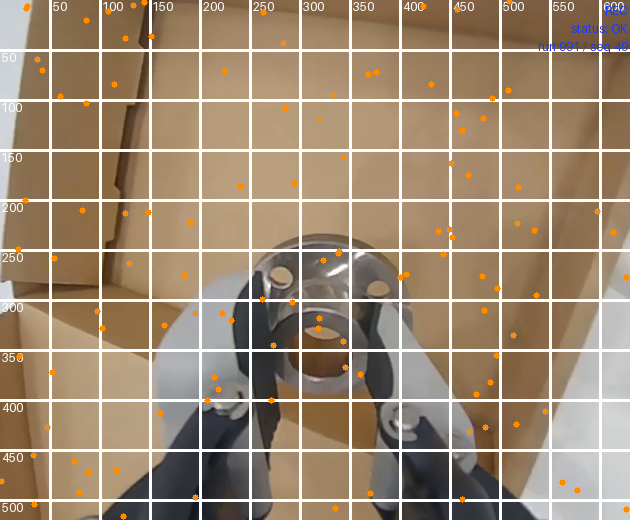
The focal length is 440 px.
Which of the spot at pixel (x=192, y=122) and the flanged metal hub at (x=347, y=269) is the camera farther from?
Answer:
The spot at pixel (x=192, y=122).
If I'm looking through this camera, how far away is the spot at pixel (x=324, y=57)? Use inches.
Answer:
10 inches.
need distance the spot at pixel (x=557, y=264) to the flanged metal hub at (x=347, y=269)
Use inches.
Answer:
5 inches.
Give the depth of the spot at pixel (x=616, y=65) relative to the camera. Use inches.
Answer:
8 inches.
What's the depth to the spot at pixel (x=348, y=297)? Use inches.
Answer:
5 inches.
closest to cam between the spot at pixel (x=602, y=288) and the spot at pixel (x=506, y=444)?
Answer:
The spot at pixel (x=602, y=288).
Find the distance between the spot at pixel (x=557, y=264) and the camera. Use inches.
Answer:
8 inches.
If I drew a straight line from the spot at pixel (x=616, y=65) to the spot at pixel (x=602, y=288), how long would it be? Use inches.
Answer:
5 inches.
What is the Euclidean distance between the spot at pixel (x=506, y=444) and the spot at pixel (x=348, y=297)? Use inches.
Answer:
5 inches.
